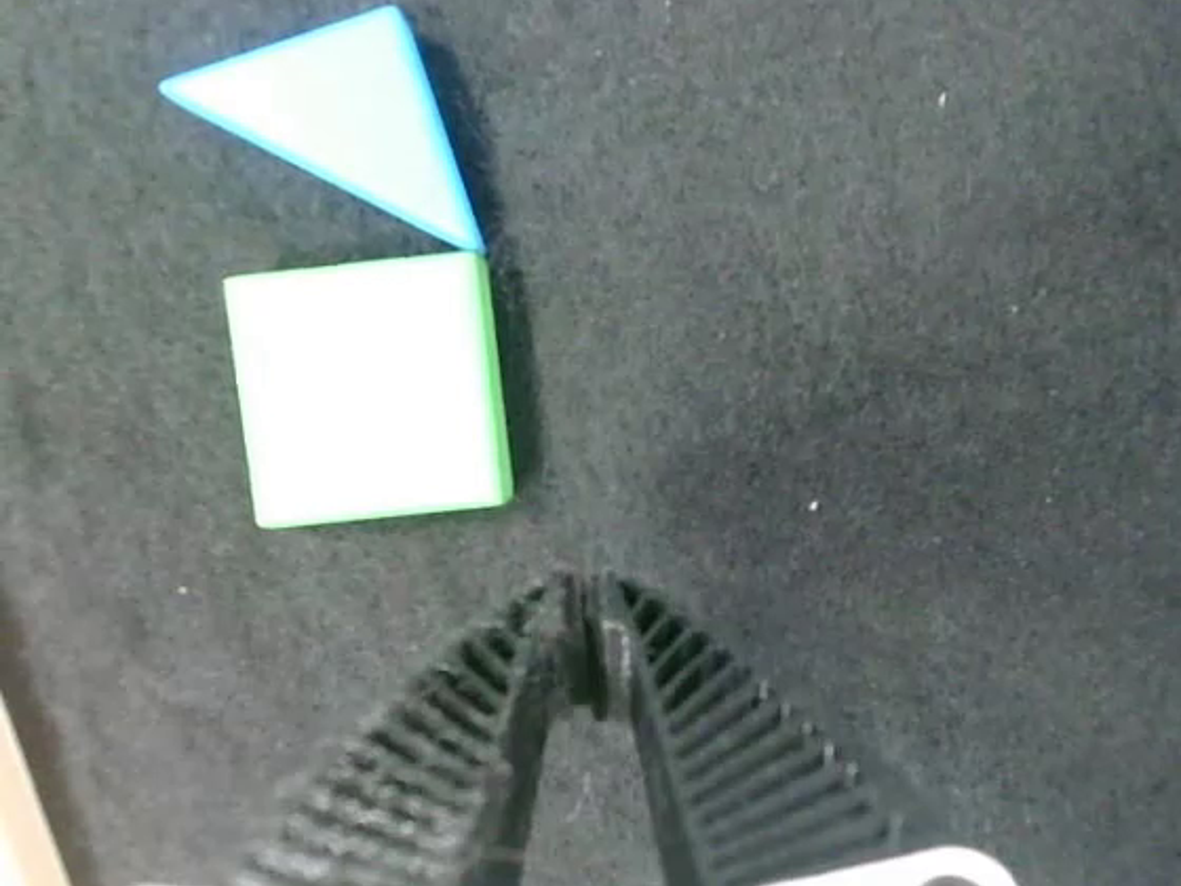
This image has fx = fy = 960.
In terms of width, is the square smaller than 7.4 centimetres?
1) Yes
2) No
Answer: 1) Yes
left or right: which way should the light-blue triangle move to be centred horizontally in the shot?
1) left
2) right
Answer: 2) right
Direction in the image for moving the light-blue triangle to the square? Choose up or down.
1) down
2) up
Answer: 1) down
